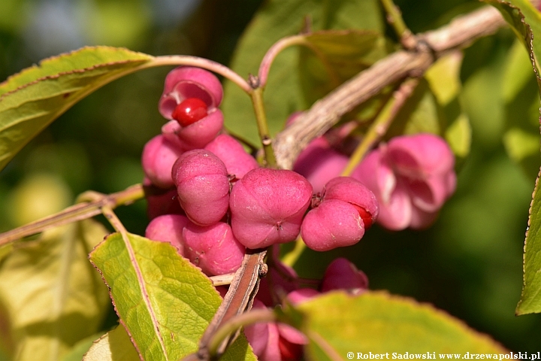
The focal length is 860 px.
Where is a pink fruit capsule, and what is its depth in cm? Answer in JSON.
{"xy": [268, 207], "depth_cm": 11.9}
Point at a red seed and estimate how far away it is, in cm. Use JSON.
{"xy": [189, 111], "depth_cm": 13.2}
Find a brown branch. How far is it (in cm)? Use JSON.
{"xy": [383, 78], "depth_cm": 16.1}
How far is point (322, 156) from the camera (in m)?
0.160
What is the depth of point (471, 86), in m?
0.208
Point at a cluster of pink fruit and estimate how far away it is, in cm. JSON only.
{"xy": [234, 186], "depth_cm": 12.3}
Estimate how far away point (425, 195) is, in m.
0.162
